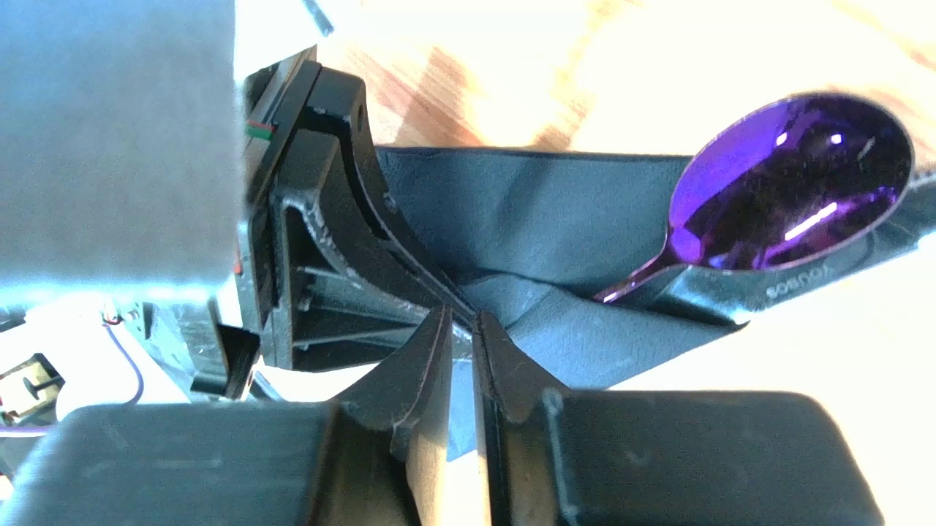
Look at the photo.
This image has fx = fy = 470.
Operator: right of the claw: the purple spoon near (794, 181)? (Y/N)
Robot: Y
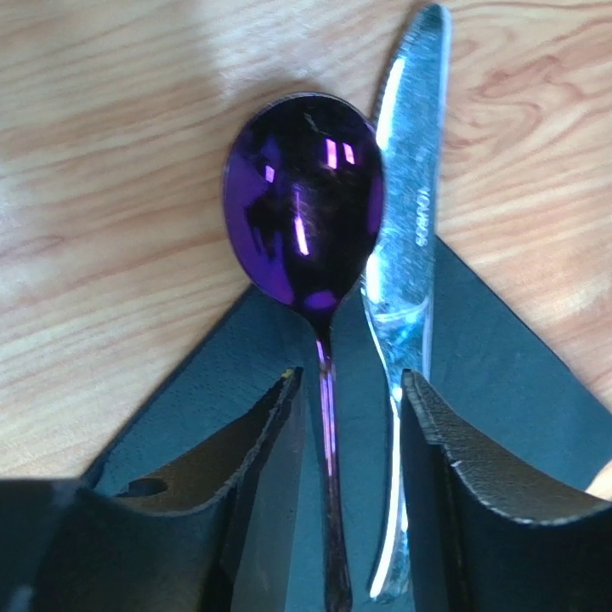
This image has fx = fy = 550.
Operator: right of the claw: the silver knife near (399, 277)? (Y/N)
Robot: Y
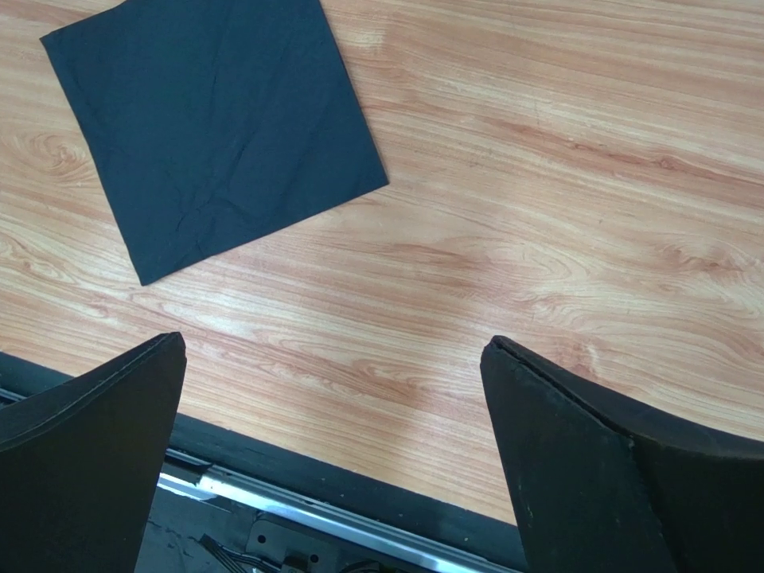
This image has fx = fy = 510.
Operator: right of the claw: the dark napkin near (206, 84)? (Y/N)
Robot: N
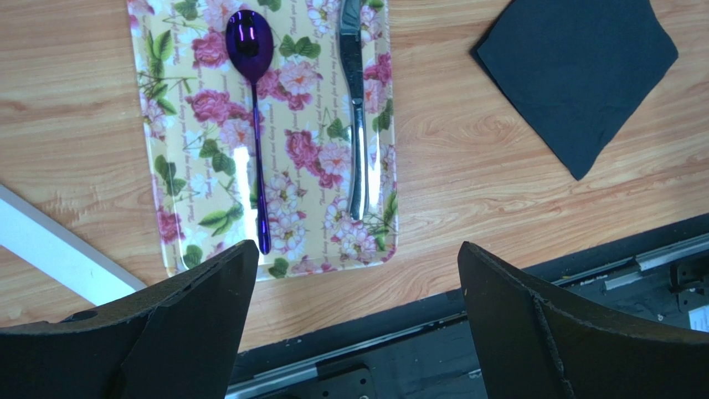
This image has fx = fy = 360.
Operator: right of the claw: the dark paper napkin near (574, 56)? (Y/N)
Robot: Y
